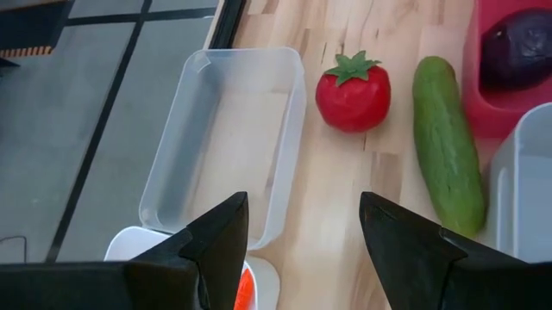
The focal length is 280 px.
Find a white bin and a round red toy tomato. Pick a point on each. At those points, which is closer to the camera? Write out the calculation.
White bin: pixel (228, 150), depth ≈ 32.4 cm
Round red toy tomato: pixel (354, 89), depth ≈ 23.2 cm
Depths: 23.2 < 32.4
Closer to the camera: round red toy tomato
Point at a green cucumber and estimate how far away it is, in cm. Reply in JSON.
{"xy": [443, 138], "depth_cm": 22.1}
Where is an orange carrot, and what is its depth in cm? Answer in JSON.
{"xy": [246, 289], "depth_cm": 25.5}
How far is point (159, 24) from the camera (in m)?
1.765
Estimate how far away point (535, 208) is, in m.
0.220
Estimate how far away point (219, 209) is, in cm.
8.9
